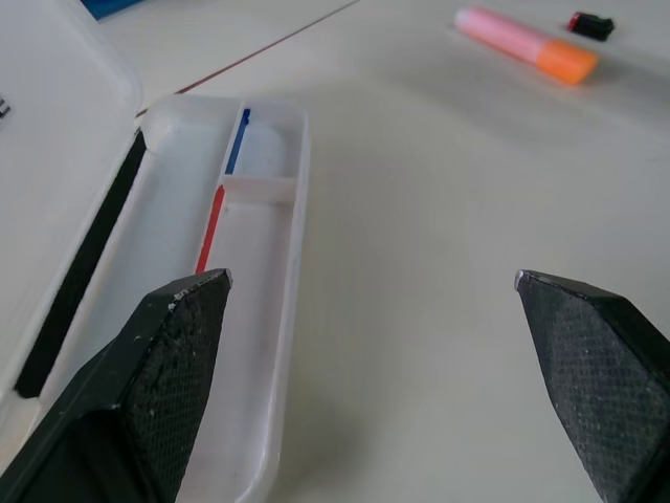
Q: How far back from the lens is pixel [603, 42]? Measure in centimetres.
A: 35.9 centimetres
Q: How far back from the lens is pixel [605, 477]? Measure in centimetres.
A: 6.9 centimetres
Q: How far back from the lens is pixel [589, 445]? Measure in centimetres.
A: 7.3 centimetres
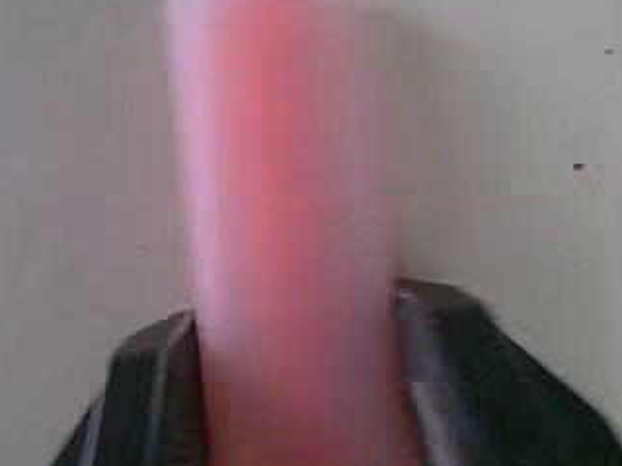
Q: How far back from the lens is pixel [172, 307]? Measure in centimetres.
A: 9.4 centimetres
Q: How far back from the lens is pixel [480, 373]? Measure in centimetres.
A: 7.6 centimetres
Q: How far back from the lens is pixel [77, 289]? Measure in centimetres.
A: 9.8 centimetres
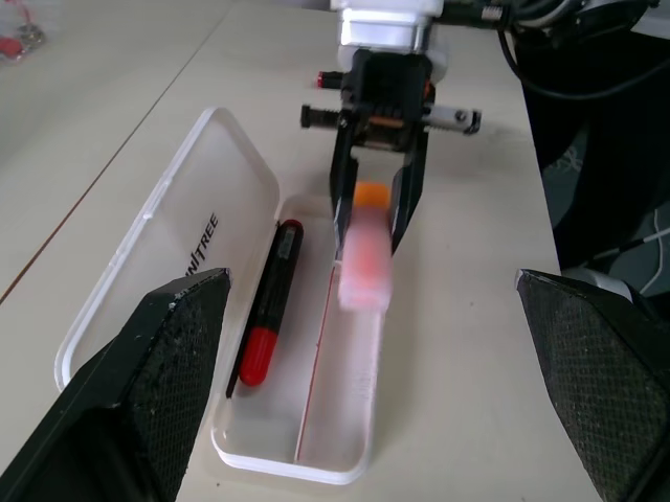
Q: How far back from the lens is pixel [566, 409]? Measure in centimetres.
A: 8.1 centimetres
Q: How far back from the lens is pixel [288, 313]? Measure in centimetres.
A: 28.0 centimetres
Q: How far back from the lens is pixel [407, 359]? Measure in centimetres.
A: 26.3 centimetres
